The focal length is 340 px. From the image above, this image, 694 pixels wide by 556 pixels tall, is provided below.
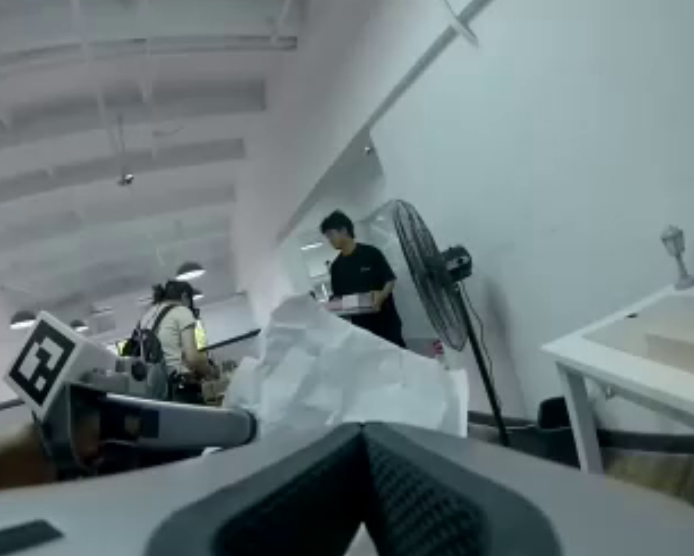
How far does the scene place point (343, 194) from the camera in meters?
3.152

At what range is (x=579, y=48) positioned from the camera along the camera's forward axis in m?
0.932

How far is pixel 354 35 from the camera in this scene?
1977 millimetres

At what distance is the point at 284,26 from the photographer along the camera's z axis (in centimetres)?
252.1

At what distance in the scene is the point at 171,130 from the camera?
3.651m

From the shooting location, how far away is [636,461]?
1069mm

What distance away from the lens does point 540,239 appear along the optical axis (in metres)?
1.346

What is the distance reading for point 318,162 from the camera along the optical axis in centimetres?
293.2

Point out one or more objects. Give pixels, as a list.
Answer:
- paper (336, 373)

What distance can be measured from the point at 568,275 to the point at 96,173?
15.643 ft

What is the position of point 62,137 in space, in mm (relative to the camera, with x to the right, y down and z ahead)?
(-3016, -1389, 2892)

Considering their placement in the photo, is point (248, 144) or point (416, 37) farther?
point (248, 144)

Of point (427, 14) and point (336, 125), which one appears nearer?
point (427, 14)

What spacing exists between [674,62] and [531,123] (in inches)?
23.55

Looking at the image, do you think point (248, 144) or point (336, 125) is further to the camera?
point (248, 144)

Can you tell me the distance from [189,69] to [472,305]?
333.6 centimetres

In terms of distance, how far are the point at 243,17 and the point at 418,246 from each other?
2.486 meters

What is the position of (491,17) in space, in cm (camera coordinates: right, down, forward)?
(62.5, -114.6, 118.9)
